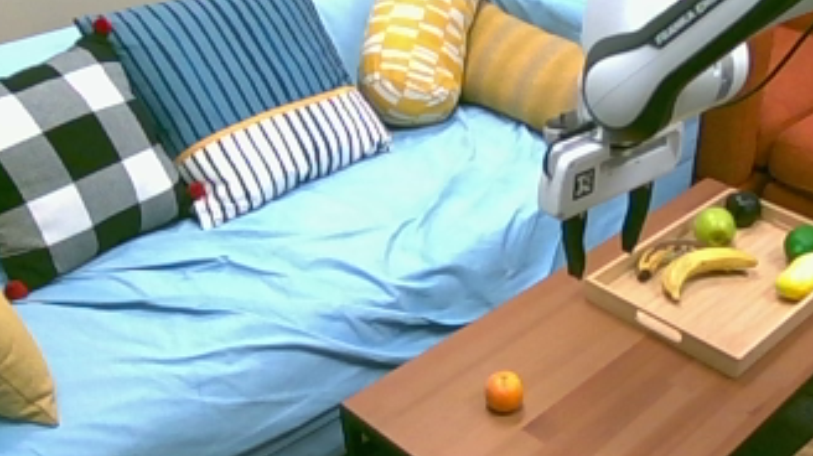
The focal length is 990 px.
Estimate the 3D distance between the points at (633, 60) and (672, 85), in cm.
4.2
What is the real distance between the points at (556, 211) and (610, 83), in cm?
19.6
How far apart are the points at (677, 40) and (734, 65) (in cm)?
12.7
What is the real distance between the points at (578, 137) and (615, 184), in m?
0.08
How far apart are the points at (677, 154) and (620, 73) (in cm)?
28.7
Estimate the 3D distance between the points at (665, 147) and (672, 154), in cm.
2.0
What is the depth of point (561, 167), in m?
1.02
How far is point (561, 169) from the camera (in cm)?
101.8
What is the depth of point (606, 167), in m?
1.07
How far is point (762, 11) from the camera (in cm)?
78.3
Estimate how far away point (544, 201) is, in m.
1.05
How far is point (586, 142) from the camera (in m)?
1.04
